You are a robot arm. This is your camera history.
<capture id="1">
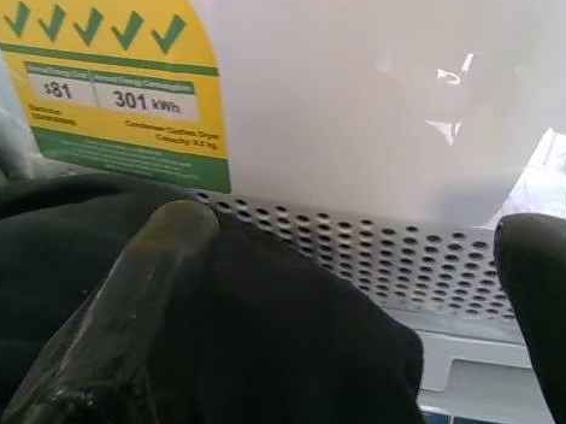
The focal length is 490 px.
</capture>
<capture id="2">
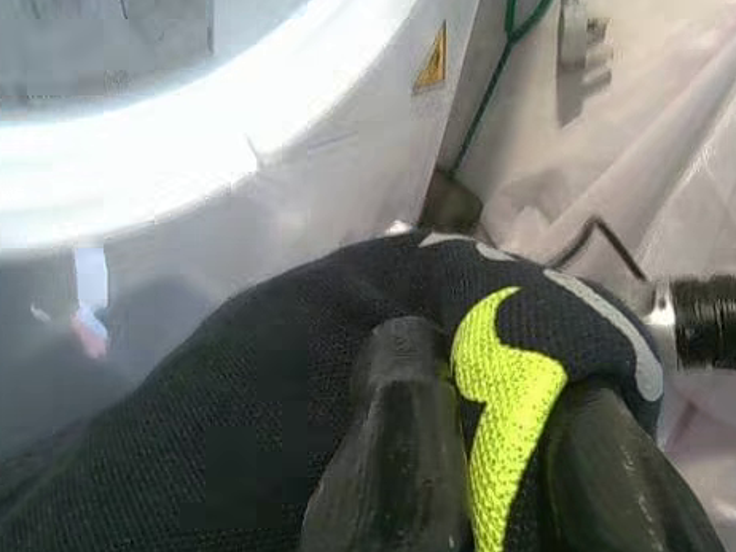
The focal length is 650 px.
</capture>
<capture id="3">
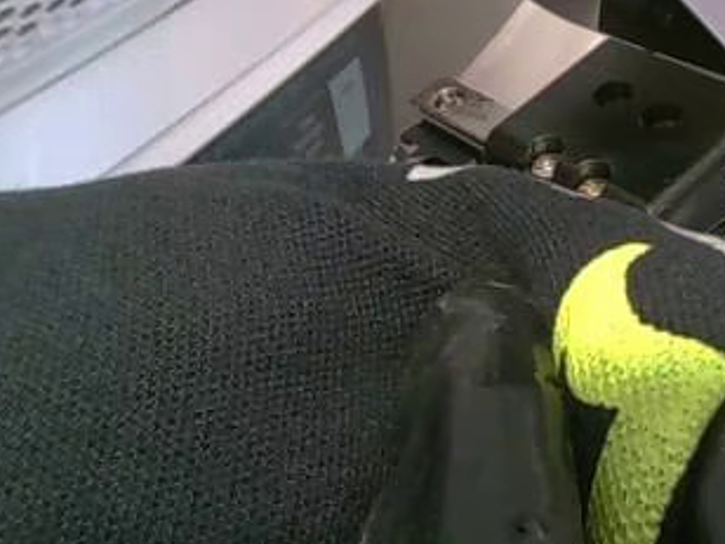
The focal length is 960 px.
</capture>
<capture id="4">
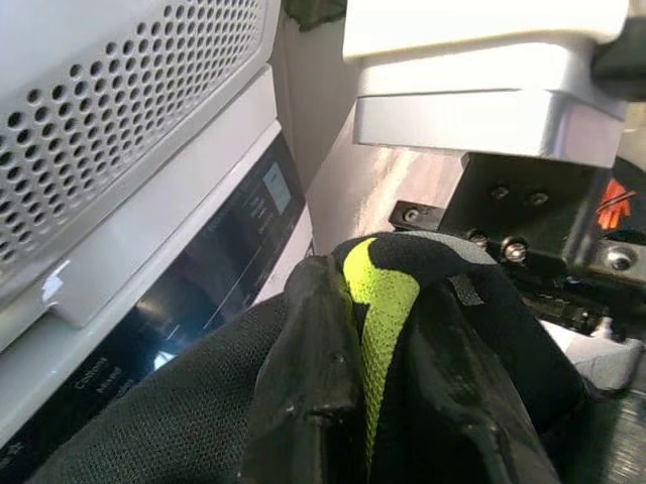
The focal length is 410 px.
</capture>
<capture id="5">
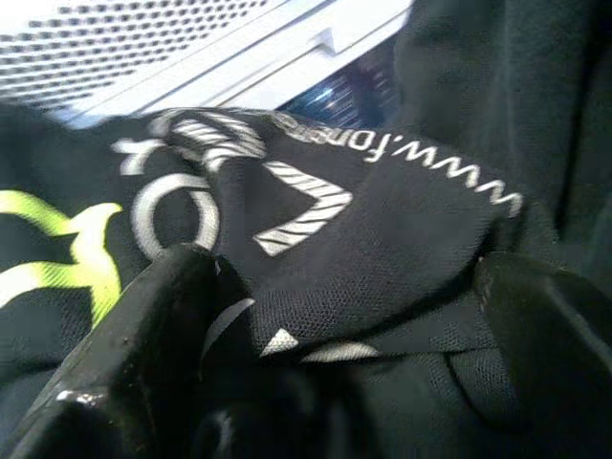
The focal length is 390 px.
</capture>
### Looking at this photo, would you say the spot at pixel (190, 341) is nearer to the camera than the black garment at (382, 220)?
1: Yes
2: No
1

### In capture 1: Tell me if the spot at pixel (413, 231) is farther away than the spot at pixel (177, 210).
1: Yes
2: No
1

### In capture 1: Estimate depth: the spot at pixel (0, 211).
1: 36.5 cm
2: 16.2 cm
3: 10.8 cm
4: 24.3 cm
2

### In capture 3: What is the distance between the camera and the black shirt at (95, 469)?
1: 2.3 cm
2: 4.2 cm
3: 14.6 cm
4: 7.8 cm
4

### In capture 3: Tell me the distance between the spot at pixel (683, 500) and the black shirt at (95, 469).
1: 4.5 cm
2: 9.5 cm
1

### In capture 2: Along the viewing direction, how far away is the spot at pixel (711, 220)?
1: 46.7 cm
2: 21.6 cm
1

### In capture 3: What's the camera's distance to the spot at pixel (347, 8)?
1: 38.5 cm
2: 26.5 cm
1

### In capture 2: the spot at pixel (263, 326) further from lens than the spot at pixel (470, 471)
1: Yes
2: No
1

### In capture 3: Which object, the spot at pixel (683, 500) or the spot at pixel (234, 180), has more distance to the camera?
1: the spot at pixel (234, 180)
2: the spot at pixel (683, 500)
1

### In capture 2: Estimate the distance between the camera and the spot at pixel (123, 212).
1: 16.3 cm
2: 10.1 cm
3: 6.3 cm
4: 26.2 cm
4

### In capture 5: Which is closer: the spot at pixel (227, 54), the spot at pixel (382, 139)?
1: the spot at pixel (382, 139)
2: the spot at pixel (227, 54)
1

